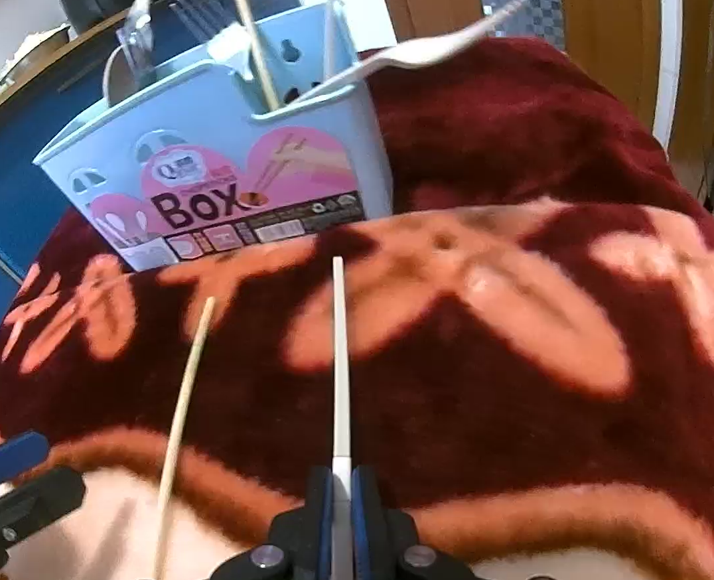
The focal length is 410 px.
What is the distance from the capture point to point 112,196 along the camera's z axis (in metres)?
0.203

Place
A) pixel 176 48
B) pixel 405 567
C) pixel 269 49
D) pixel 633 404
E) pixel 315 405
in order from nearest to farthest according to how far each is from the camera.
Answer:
1. pixel 405 567
2. pixel 633 404
3. pixel 315 405
4. pixel 269 49
5. pixel 176 48

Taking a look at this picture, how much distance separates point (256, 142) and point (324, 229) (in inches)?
2.51

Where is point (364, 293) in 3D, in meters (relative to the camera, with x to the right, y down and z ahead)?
(0.003, 0.002, 0.177)

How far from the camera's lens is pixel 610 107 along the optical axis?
0.758 ft

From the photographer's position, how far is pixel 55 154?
0.587 ft

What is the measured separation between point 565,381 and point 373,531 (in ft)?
0.289

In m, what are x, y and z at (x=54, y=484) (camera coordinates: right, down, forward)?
(-0.113, 0.065, 0.107)

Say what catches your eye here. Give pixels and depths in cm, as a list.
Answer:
- white fork (423,54): 12.6 cm
- white chopstick (340,365): 14.9 cm
- wooden chopstick (178,419): 15.8 cm
- light blue utensil box (231,180): 19.5 cm

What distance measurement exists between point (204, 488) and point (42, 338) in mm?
217

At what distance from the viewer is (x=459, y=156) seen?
0.793 ft

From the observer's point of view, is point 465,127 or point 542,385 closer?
point 542,385

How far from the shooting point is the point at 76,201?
0.685ft

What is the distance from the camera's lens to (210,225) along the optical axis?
219mm

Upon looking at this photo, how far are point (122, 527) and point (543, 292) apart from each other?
0.673ft

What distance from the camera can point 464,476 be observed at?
116 millimetres

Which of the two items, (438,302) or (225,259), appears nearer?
(438,302)

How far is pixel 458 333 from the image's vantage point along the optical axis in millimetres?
152
